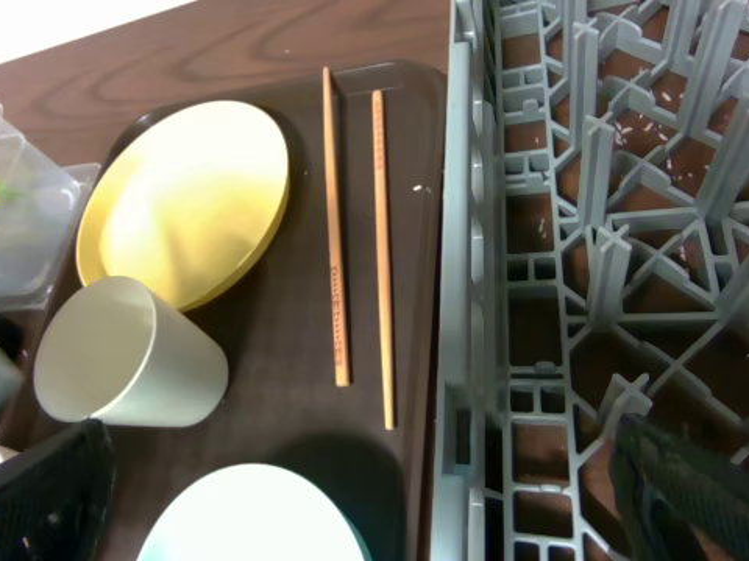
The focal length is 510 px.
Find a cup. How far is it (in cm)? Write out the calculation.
Location: (108, 359)
Edge pixels: (128, 425), (135, 279)
Size in the image = √((135 − 128)² + (425 − 279)²) = 146 px
Real size ≈ 7.4 cm
Depth = focal length × real size / size in the image = 510 × 7.4 / 146 = 25.8 cm
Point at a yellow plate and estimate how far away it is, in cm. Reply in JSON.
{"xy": [188, 203], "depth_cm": 39.5}
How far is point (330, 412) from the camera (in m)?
0.281
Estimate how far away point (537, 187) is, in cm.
28.4
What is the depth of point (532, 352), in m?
0.249
